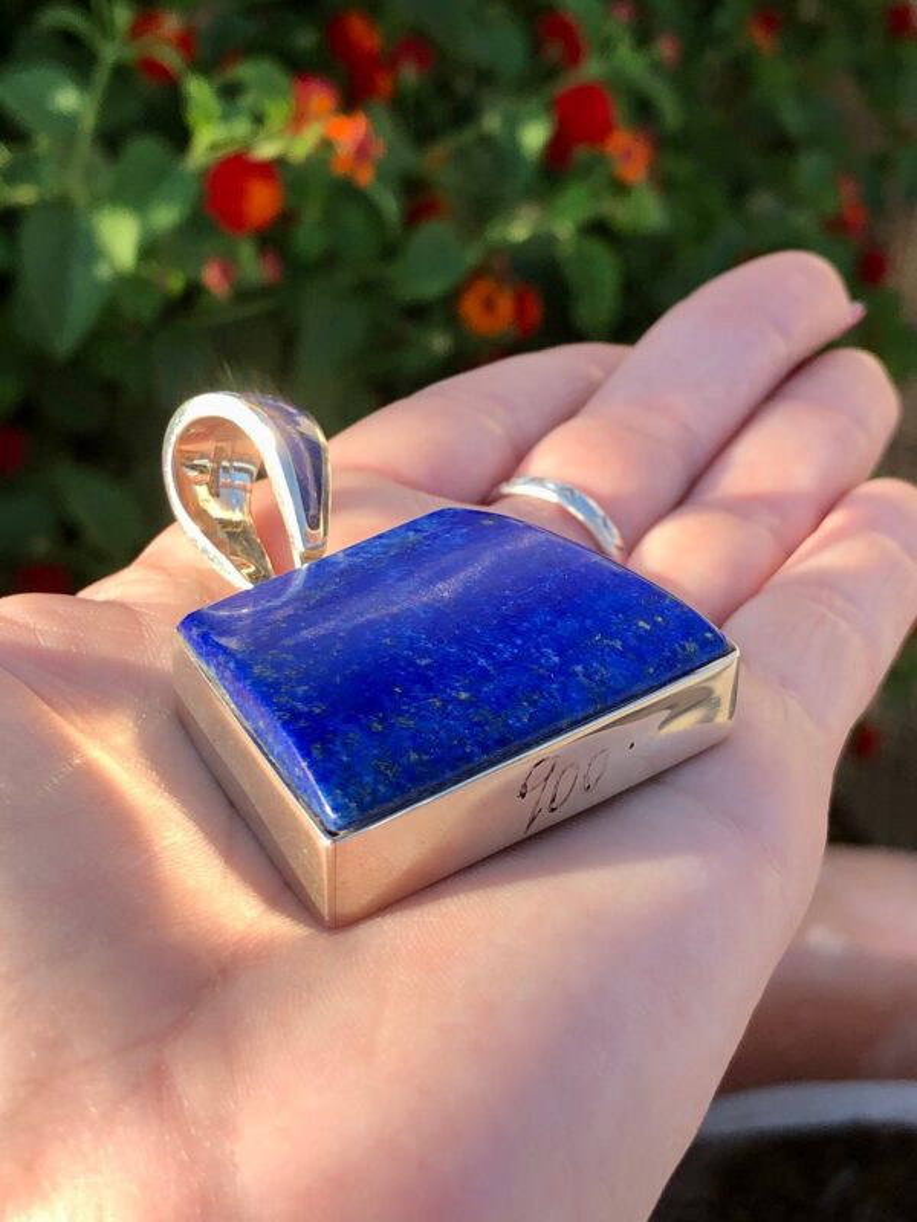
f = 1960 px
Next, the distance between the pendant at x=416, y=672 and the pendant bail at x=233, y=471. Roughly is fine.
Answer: 42 millimetres
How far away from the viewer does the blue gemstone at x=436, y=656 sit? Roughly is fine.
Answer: 142 millimetres
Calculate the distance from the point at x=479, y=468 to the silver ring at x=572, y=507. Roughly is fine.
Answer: 14 millimetres
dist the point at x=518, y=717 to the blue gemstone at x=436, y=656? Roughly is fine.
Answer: 8 millimetres
